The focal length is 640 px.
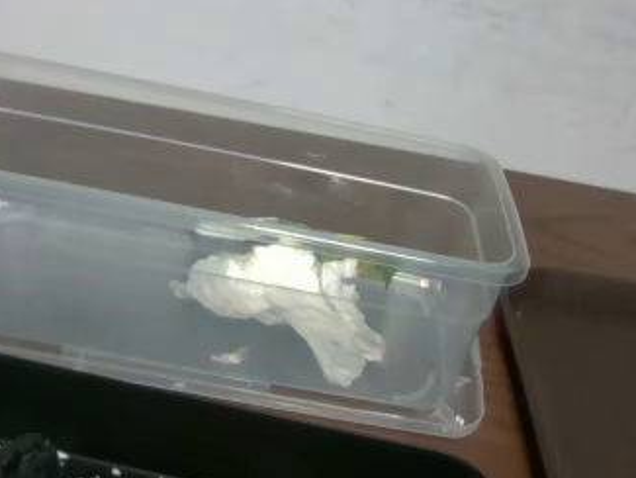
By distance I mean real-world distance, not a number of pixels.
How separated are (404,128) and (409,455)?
408mm

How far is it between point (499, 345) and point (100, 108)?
10.96 inches

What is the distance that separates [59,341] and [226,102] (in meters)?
0.16

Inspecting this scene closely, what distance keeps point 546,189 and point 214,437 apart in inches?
17.15

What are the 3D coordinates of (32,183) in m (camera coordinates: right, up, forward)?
(-0.116, 0.023, 0.265)

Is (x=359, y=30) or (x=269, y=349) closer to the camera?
(x=269, y=349)

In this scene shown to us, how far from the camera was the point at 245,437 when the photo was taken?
26.4cm

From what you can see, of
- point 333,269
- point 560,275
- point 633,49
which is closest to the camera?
point 333,269

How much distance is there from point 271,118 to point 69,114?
118 millimetres

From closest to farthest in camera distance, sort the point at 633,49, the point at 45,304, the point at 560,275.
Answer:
the point at 45,304, the point at 560,275, the point at 633,49

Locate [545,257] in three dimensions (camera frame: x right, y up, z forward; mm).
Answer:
(177, -14, 484)

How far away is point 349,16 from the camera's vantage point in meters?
0.56

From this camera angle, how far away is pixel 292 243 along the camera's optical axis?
27.2 cm

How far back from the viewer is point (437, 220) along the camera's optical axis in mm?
387

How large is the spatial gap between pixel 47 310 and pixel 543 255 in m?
0.35

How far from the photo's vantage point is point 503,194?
1.078 feet

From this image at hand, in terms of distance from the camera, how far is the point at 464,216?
370 millimetres

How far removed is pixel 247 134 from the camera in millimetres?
383

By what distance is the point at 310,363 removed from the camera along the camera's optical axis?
31.4 centimetres

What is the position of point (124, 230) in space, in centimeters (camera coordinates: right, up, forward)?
(-8.2, 0.4, 27.6)

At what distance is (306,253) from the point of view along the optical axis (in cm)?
27.5

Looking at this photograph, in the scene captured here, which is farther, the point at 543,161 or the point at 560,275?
the point at 543,161

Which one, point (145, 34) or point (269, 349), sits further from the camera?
point (145, 34)
